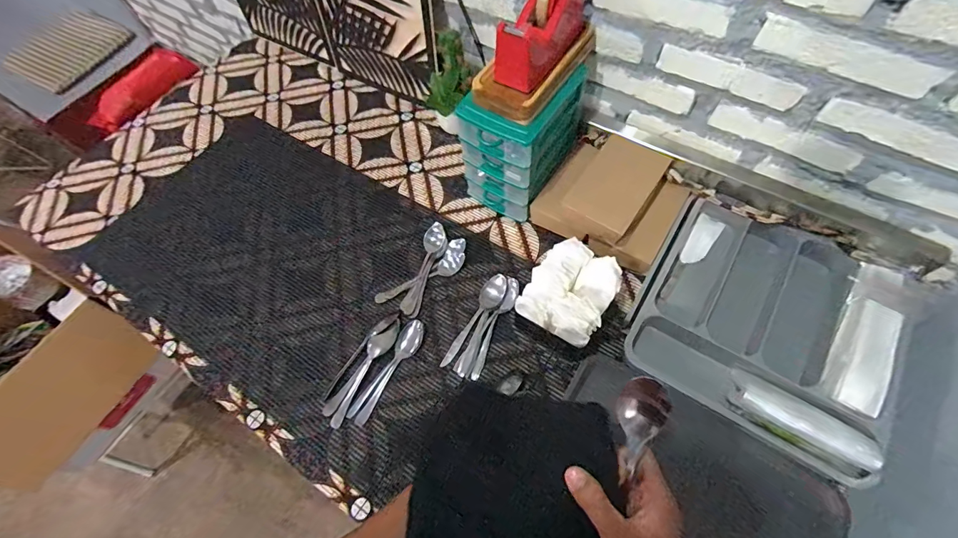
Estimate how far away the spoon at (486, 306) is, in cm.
64.7
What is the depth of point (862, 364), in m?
0.518
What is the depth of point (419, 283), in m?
0.684
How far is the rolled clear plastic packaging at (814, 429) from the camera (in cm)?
50.6
